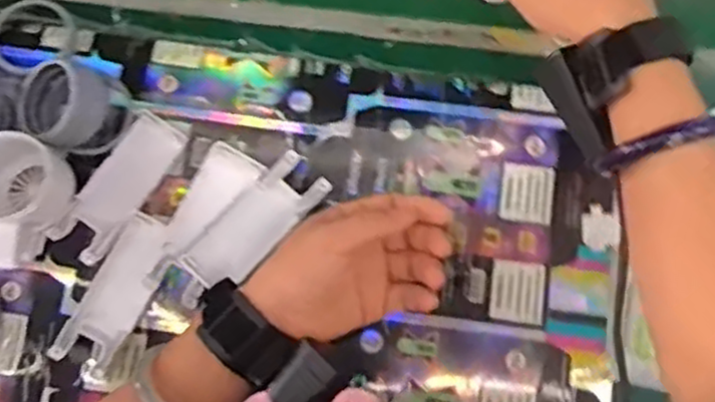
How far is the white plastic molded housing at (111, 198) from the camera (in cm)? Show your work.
Edges: (178, 127), (79, 259)
Real size ≈ 11.2 cm
Size in the image = sqrt((178 - 79)^2 + (259 - 127)^2) = 165 px
Focal length ≈ 750 px
Depth = focal length * real size / size in the image = 750 * 11.2 / 165 = 50.9 cm
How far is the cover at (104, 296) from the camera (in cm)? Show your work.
Edges: (148, 215), (56, 361)
Real size ≈ 11.3 cm
Size in the image = sqrt((148 - 56)^2 + (361 - 215)^2) = 173 px
Depth = focal length * real size / size in the image = 750 * 11.3 / 173 = 49.0 cm
